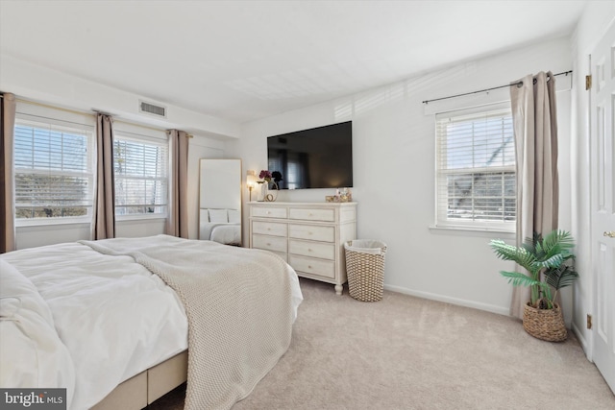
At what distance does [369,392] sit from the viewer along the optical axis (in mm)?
1522

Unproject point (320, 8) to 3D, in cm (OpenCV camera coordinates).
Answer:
(9, -140, 190)

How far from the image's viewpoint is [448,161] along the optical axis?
2.86 metres

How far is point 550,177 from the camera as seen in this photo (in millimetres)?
2119

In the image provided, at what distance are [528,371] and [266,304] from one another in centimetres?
171

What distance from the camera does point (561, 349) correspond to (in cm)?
192

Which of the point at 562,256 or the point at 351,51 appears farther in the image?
the point at 351,51

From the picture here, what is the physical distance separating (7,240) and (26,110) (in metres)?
1.41

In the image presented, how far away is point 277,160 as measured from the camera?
411 centimetres

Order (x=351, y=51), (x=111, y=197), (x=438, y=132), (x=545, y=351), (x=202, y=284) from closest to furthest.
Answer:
(x=202, y=284) → (x=545, y=351) → (x=351, y=51) → (x=438, y=132) → (x=111, y=197)

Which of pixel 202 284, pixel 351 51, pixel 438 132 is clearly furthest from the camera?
pixel 438 132

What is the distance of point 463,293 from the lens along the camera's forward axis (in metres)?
2.73

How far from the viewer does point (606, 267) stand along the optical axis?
156cm

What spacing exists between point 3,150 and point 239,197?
107 inches

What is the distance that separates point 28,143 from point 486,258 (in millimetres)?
5022

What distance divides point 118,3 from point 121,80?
1.38 m

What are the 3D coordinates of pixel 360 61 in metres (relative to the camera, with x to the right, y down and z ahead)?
(0.53, -1.42, 2.64)

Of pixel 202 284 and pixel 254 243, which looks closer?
pixel 202 284

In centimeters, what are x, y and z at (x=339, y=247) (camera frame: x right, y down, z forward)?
(37, 49, 309)

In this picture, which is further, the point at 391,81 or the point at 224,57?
the point at 391,81

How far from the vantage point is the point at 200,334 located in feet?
4.32

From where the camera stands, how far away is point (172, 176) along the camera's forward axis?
13.4 feet

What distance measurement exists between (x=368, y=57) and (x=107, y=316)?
276cm
